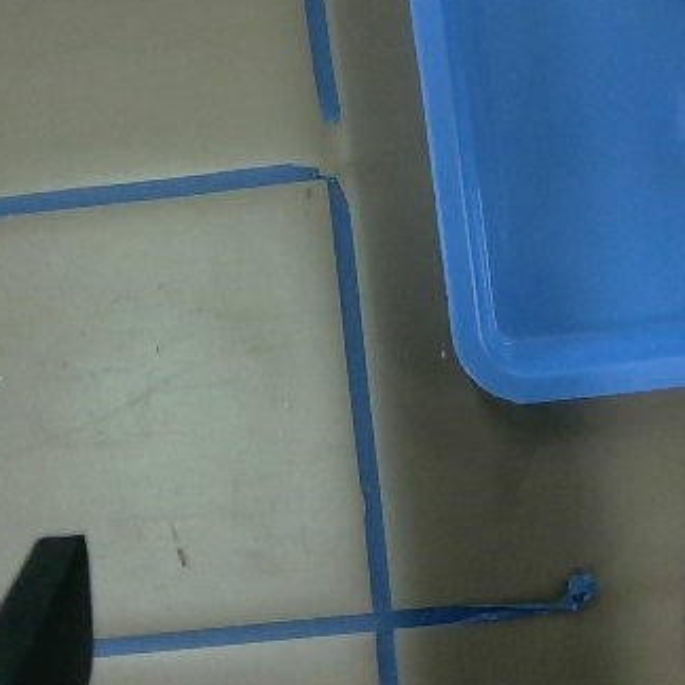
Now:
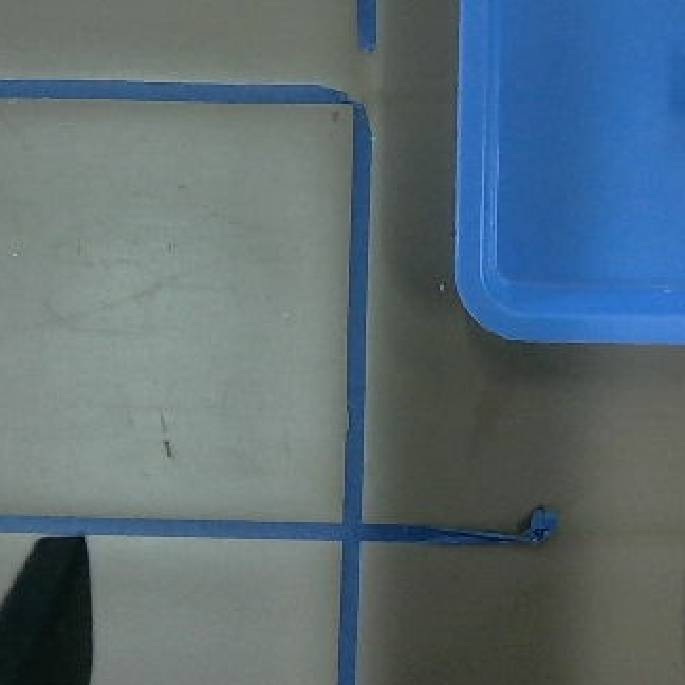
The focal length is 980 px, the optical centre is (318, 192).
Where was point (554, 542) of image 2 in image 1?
[595, 605]
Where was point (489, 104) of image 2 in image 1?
[464, 160]
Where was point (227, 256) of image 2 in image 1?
[216, 351]
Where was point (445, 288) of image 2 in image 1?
[445, 355]
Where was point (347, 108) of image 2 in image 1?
[320, 184]
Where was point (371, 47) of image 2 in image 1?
[335, 118]
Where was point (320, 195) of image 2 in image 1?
[303, 276]
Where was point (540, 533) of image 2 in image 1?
[579, 599]
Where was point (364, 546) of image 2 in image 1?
[398, 634]
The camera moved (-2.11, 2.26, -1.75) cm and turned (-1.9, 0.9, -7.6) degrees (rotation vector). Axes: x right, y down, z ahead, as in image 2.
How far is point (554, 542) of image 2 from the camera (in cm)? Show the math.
In image 1: (595, 605)
Lens distortion: small
Without the rotation = (595, 605) rotated by (1.9, -0.9, 7.6) degrees = (521, 597)
Parallax in y = 597 - 542 = 55 px
Pixels from centre = 597 - 192 = 405 px
Depth = (focal length · move down - pixels from centre · move ahead) / parallax = (980 · 2.26 - 405 · (-1.75)) / 55 = (2214.8 - (-708.75)) / 55 = 2923.55 / 55 = 53.2 cm
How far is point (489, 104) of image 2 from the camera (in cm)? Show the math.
In image 1: (464, 160)
Lens distortion: small
Without the rotation = (464, 160) rotated by (1.9, -0.9, 7.6) degrees = (454, 146)
Parallax in y = 146 - 104 = 42 px
Pixels from centre = 146 - 192 = -46 px
Depth = (focal length · move down - pixels from centre · move ahead) / parallax = (980 · 2.26 - (-46) · (-1.75)) / 42 = (2214.8 - 80.5) / 42 = 2134.3 / 42 = 50.8 cm
